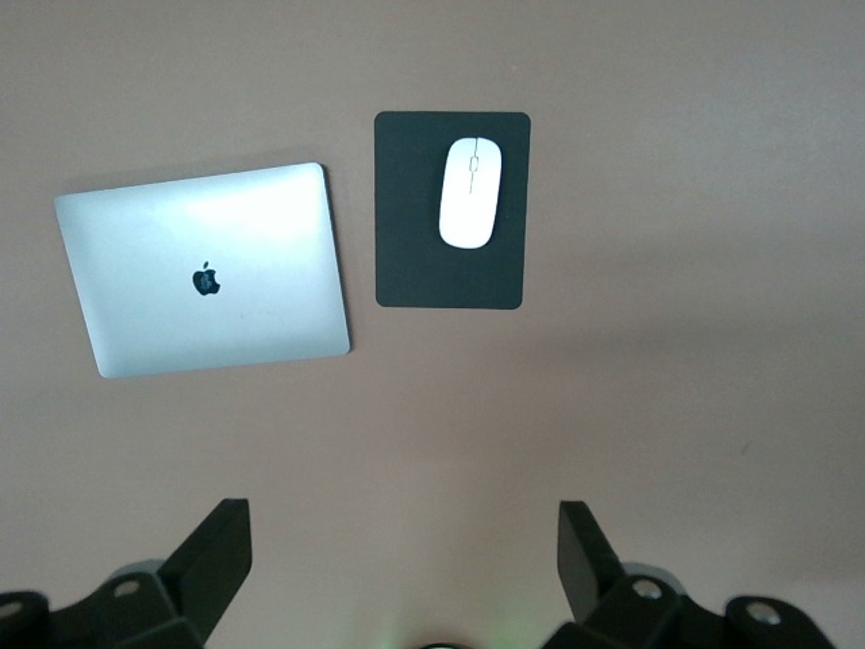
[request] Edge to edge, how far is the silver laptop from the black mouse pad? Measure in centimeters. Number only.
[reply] 3.8
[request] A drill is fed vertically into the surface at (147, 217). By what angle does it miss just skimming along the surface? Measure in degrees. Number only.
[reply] 88
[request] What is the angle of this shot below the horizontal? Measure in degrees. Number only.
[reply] 78
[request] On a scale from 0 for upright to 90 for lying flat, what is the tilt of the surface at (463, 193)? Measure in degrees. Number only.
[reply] 86
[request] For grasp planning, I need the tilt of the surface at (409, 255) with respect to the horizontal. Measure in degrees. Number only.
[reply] 0
